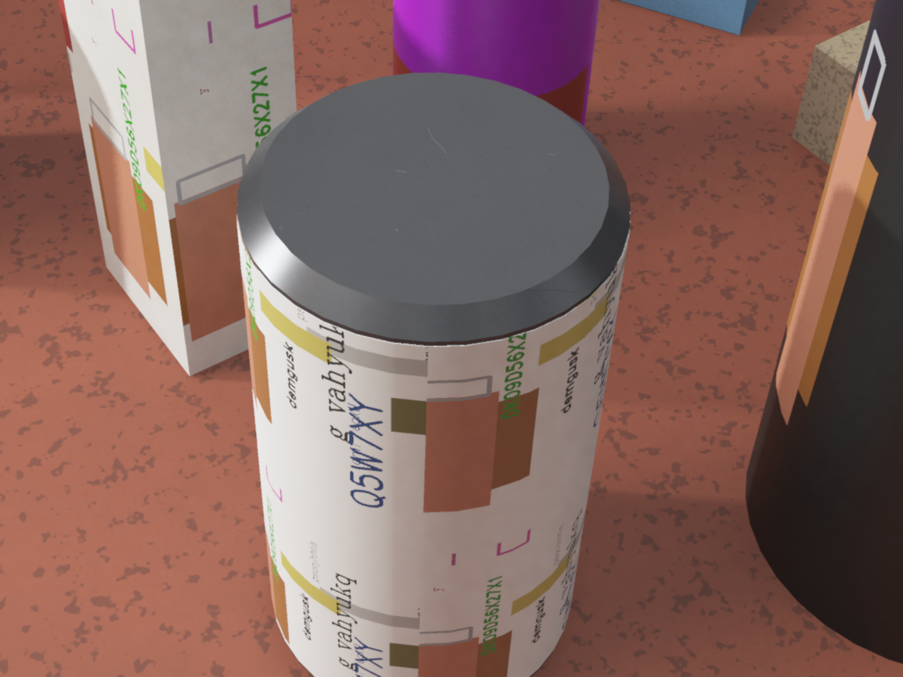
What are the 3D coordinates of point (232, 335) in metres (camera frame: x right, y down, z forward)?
(-0.054, -0.001, 0.390)

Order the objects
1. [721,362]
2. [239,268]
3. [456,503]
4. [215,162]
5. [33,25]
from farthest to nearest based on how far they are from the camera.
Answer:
[33,25], [721,362], [239,268], [215,162], [456,503]

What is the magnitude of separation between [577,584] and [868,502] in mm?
70

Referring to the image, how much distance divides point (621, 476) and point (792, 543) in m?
0.047

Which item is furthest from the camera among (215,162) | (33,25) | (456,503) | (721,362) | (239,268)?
(33,25)

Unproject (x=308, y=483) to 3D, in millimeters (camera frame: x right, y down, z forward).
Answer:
(-25, 26, 278)

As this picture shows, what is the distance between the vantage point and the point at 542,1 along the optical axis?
376mm

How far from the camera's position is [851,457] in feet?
1.023

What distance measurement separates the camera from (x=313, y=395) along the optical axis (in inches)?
10.19

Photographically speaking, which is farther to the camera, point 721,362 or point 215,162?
point 721,362

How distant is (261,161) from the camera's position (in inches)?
10.33

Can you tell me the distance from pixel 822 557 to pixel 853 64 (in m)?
0.158

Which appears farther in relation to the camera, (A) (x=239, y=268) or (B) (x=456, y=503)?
(A) (x=239, y=268)

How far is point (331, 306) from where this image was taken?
24.3 cm

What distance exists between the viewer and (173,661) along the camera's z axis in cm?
33.5

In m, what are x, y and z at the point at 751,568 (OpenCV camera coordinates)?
(0.068, 0.052, 0.357)

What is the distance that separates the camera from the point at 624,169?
45.0 cm

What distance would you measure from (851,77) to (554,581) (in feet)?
0.630

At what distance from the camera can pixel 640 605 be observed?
13.72 inches

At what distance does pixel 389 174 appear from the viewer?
0.260m

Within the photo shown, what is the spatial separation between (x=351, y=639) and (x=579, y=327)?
3.59 inches

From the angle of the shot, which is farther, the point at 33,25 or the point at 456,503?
the point at 33,25

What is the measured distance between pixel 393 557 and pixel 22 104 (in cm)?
23.9
